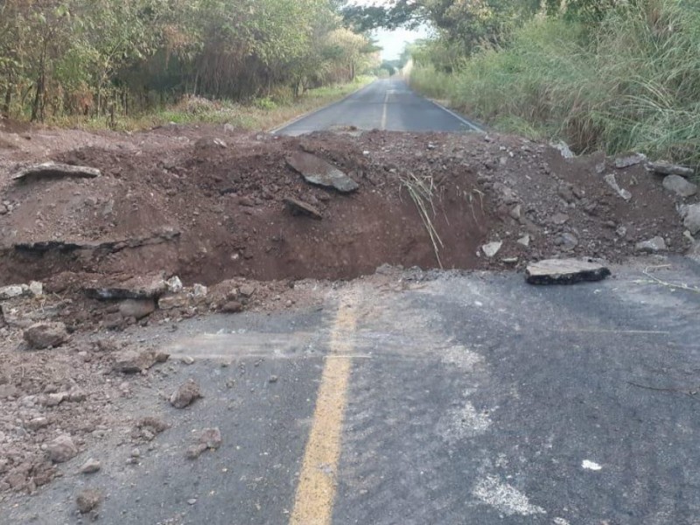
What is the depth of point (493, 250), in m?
5.480
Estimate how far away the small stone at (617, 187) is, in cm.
625.0
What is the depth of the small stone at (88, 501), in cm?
235.4
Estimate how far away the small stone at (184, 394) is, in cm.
312.1
